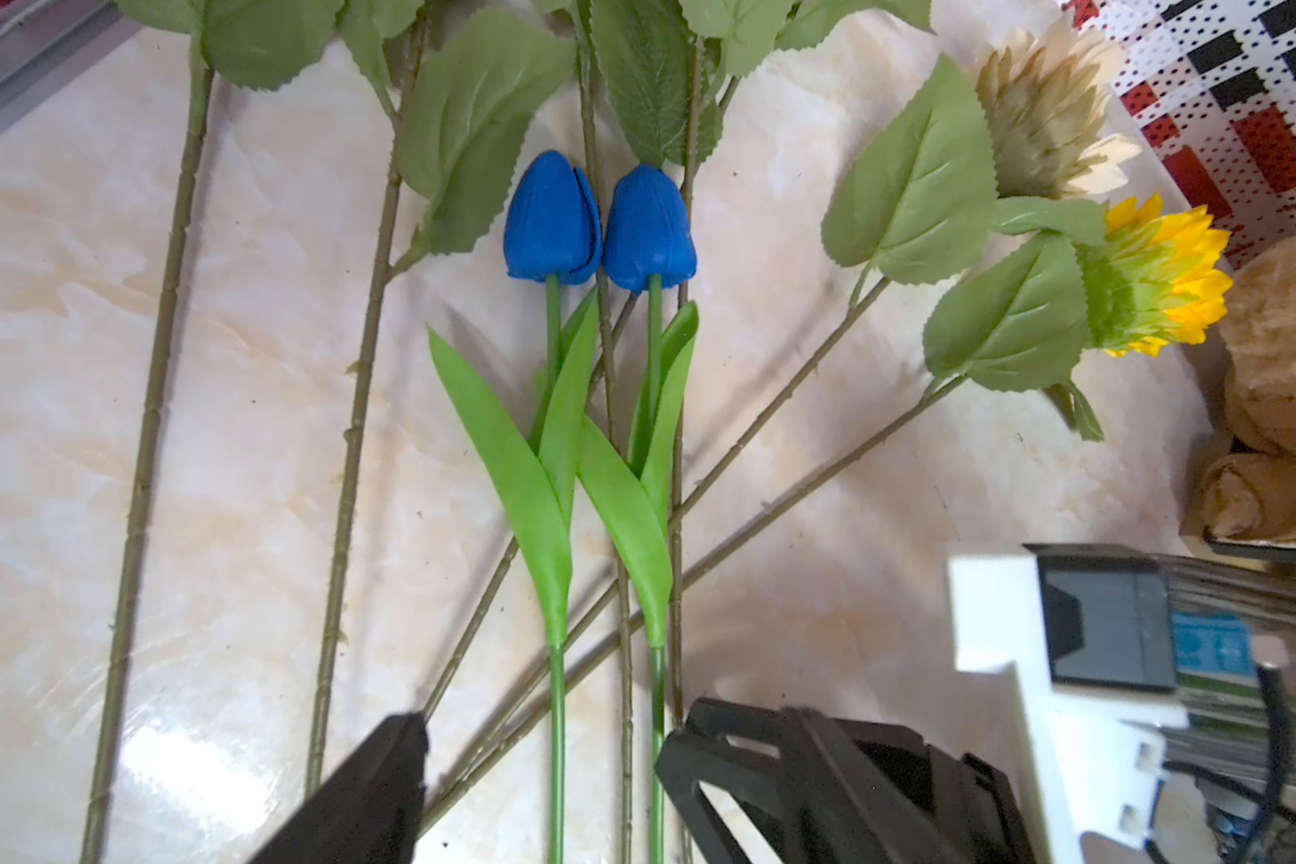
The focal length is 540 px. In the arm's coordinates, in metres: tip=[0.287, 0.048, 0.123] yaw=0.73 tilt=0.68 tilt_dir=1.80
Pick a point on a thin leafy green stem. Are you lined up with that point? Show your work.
Thin leafy green stem: pixel (105, 771)
Where the gripper would land, going straight down: (490, 616)
Error right in the picture ~ -0.112 m
Error up in the picture ~ -0.032 m
Picture right, in the arm's axes = (cos(yaw), sin(yaw)) = (cos(0.73), sin(0.73)) = (0.745, 0.667)
Picture up, in the arm's axes = (-sin(yaw), cos(yaw)) = (-0.667, 0.745)
Move = error right * picture right + error up * picture up = -0.112 * (0.745, 0.667) + (-0.032) * (-0.667, 0.745) = (-0.062, -0.099) m
New position = tip + move = (0.287, 0.048) + (-0.062, -0.099) = (0.225, -0.051) m
Length of the move = sqrt((-0.062)**2 + (-0.099)**2) = 0.117 m
Lined up (within 0.02 m)? 0.117 >= 0.02, so no
